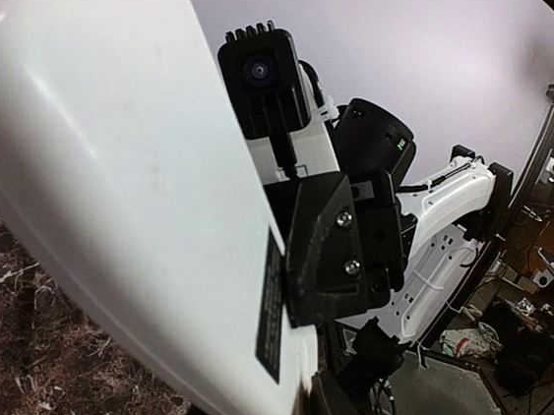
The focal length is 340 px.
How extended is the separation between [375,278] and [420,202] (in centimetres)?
19.6

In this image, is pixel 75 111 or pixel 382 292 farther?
pixel 382 292

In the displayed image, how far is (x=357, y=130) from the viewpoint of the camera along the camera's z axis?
23.0 centimetres

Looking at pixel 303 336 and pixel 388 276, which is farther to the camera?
pixel 388 276

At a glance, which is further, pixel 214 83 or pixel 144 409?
pixel 144 409

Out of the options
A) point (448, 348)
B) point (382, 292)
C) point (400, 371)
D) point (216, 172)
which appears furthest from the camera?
point (448, 348)

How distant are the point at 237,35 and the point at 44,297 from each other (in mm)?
468

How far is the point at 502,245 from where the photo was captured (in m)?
0.673

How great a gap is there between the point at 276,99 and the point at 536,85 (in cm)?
76.8

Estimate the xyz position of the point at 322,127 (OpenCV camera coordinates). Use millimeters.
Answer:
(24, -42, 173)

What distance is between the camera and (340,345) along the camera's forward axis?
66.8 cm

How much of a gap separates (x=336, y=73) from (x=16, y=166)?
647mm

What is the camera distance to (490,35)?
0.561 metres

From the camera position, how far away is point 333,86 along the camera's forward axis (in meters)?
0.611

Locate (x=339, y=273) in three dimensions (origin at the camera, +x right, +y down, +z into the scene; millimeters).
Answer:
(27, 28, 139)

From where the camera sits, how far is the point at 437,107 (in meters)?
0.612

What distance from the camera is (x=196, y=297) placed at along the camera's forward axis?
41 mm

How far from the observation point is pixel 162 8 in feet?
0.148

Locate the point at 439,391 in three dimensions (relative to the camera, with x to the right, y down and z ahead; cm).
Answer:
(36.6, 40.8, 61.7)

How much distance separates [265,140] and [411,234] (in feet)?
0.639

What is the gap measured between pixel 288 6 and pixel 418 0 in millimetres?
266

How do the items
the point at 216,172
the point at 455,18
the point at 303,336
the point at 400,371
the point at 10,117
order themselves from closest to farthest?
the point at 10,117 < the point at 216,172 < the point at 303,336 < the point at 455,18 < the point at 400,371

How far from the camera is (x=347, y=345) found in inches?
26.59
